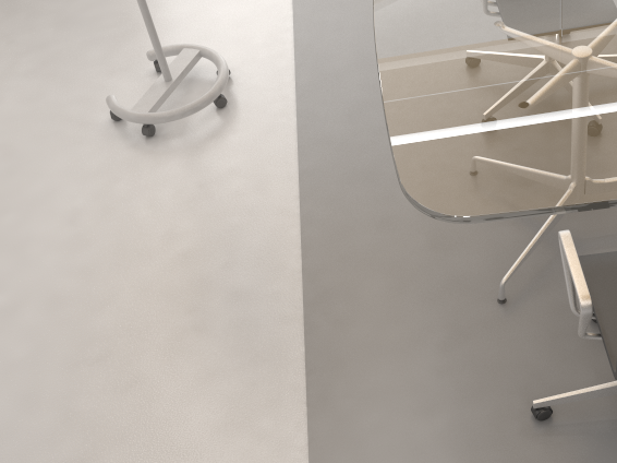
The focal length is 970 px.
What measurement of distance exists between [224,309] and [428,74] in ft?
3.60

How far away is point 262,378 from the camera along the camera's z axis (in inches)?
124

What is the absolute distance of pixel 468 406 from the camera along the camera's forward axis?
2.91 metres

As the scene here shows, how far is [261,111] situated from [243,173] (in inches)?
15.6

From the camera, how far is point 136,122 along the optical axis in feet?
13.7

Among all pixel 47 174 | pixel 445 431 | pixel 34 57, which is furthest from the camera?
pixel 34 57

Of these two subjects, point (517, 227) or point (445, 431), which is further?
point (517, 227)

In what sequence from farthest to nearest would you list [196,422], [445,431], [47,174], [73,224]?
[47,174], [73,224], [196,422], [445,431]

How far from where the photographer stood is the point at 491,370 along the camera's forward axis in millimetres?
2992

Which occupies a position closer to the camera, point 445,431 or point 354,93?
point 445,431

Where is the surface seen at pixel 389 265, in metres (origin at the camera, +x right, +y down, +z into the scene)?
(0.29, 0.12, 3.40)

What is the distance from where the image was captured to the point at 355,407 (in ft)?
9.79

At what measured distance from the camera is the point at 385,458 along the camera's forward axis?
9.30 ft

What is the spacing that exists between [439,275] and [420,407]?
0.56 meters

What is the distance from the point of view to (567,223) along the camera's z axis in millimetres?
3395

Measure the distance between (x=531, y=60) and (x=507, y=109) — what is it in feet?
0.80

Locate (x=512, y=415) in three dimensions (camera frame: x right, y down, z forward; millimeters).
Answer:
(616, 554, 2857)

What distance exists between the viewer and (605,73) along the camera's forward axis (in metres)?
2.80

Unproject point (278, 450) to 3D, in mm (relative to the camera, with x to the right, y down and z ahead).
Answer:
(-92, 668, 2931)

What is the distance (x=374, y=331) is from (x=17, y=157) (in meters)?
1.92

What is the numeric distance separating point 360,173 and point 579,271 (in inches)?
60.3

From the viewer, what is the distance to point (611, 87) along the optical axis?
2.75m

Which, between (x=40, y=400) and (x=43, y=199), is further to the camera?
(x=43, y=199)
